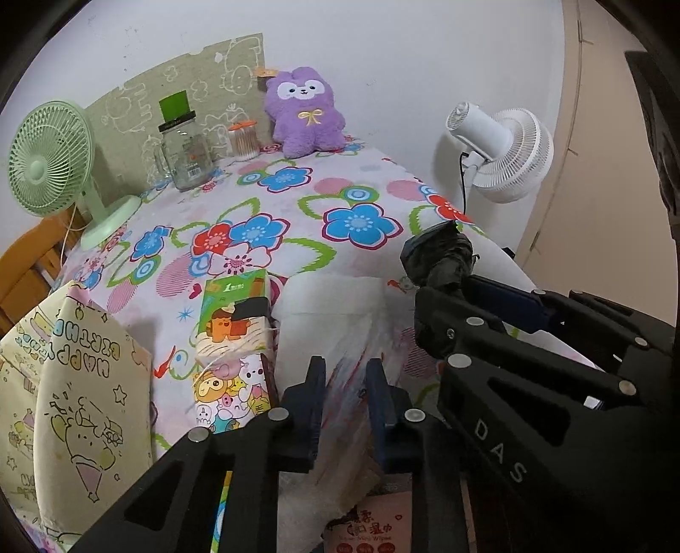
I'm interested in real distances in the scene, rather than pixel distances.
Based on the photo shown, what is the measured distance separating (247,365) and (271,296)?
0.064 metres

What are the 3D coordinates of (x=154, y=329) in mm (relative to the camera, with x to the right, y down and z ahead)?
(-170, 29, 192)

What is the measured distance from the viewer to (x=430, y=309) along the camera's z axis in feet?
0.409

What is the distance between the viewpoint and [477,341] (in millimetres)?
78

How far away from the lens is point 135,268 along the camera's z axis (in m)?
0.255

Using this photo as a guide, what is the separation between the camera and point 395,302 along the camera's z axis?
0.195m

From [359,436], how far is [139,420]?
14.6cm

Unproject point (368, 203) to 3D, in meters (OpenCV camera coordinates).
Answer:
(0.030, -0.110, 0.291)

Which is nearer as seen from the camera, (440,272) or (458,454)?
(458,454)

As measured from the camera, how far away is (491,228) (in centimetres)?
101.2

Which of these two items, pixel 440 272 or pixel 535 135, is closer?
pixel 440 272

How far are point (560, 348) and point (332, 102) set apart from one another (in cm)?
52.3

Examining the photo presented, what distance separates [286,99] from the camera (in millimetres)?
369

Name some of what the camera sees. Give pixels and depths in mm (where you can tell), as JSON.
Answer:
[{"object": "purple plush toy", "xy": [303, 115], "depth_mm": 378}, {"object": "cartoon-printed packet", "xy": [229, 395], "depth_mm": 130}, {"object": "white plastic pack", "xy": [335, 323], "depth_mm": 155}, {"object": "yellow birthday gift bag", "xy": [80, 383]}, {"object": "green tissue packet", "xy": [233, 314], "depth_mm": 165}, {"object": "flowered tablecloth", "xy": [361, 187], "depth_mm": 318}]

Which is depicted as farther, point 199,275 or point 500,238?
point 500,238

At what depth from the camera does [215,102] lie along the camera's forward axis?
1.276ft

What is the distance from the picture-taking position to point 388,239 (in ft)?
0.803

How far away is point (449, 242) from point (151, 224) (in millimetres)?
420
